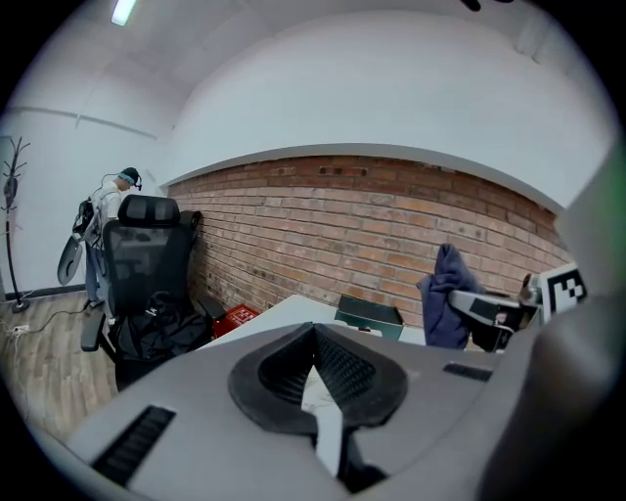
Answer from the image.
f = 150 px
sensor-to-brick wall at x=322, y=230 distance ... 0.681 m
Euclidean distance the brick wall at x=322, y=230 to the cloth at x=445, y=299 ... 0.563 m
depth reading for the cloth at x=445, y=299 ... 0.161 m
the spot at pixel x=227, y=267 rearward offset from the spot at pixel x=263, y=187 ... 0.150 m
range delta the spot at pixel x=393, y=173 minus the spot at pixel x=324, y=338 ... 0.455 m
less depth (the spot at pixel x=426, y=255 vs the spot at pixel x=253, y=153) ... The spot at pixel x=426, y=255
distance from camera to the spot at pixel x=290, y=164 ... 0.735 m
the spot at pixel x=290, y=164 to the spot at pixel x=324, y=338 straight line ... 0.840 m
